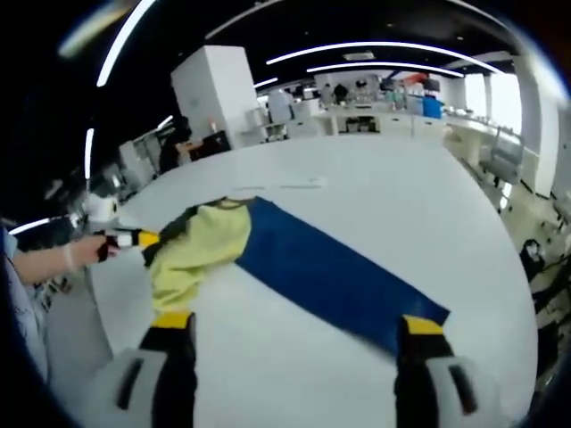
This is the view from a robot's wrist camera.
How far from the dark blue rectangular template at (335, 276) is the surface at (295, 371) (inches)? 5.2 in
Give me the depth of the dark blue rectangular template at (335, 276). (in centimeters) 24.3 cm
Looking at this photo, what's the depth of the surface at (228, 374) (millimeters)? 157 mm
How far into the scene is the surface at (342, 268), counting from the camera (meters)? 0.250 m
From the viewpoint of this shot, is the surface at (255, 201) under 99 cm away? yes
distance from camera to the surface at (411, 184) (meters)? 0.380 m
